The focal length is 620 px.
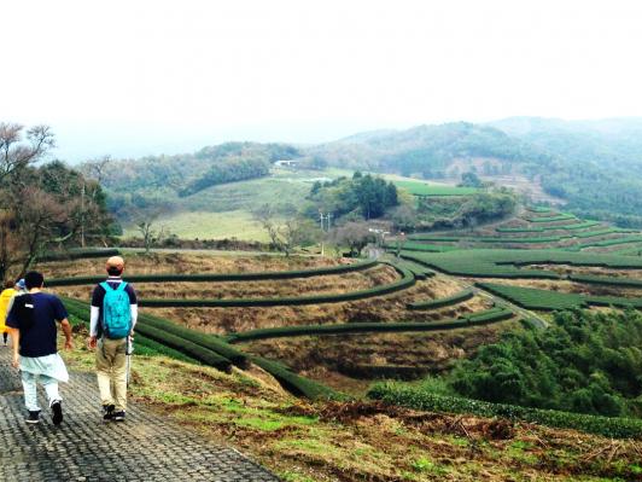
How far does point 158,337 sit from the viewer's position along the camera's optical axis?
3519 cm

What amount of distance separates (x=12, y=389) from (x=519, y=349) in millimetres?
29626

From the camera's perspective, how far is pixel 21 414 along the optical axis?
1268 centimetres

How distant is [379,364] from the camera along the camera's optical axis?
155ft

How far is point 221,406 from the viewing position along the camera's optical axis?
15.2 meters

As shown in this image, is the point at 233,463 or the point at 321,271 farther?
the point at 321,271

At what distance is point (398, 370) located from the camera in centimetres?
4695

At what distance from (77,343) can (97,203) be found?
4517 cm

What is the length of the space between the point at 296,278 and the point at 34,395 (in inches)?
1881

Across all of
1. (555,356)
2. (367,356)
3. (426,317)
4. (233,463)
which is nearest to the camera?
(233,463)

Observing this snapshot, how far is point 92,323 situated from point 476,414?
42.6 ft

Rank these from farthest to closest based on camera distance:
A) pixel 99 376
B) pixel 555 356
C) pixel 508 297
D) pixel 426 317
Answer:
pixel 508 297
pixel 426 317
pixel 555 356
pixel 99 376

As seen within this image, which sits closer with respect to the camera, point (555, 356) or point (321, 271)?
point (555, 356)

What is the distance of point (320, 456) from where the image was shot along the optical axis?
10.5m

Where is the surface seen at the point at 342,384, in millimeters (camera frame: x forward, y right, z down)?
(44353, 1519, 10299)

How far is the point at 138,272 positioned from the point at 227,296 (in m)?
8.94

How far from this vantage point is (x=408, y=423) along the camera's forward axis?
51.4ft

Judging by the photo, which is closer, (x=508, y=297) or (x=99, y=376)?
(x=99, y=376)

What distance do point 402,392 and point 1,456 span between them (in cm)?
1742

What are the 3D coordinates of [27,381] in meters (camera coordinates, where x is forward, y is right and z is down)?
(11.61, -5.46, 2.60)

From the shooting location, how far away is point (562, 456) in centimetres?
1365

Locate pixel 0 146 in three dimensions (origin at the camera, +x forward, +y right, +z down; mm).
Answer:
(49160, -25173, -7393)

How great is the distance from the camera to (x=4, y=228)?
42.0 metres
